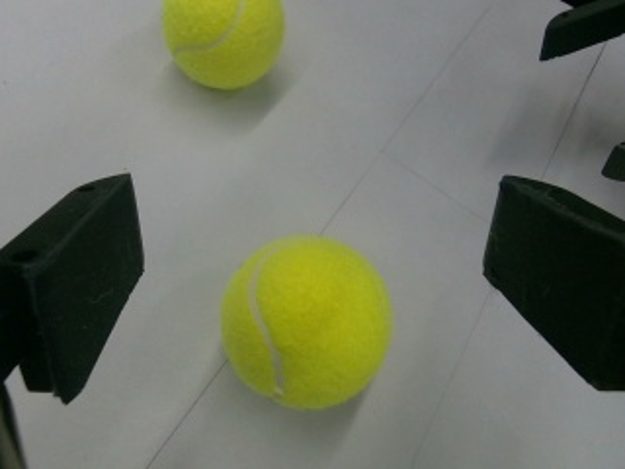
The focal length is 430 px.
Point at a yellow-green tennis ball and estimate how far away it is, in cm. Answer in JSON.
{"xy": [225, 34], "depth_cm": 20.7}
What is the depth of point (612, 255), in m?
0.068
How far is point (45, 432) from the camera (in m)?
0.165
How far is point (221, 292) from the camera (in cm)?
20.3
